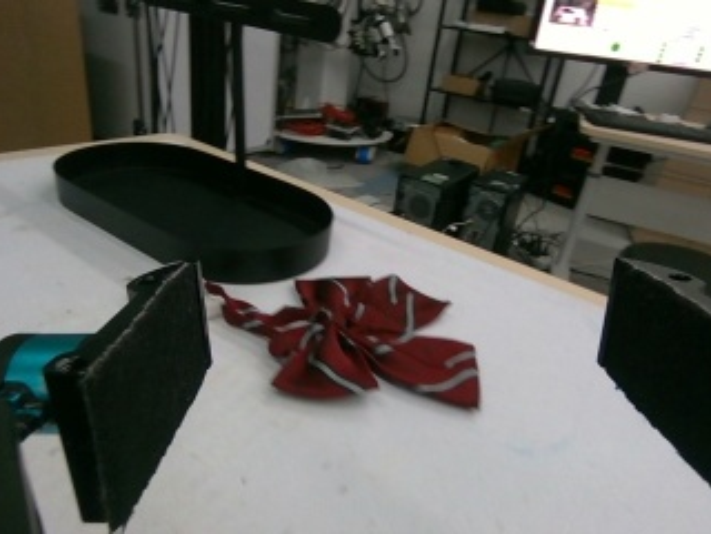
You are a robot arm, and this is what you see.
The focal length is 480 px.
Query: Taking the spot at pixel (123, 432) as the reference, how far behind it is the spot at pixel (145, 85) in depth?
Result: approximately 199.3 cm
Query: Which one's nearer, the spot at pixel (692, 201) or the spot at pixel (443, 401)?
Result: the spot at pixel (443, 401)
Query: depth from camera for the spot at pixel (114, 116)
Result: approximately 224.4 cm
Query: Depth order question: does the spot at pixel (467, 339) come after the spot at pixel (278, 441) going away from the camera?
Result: yes
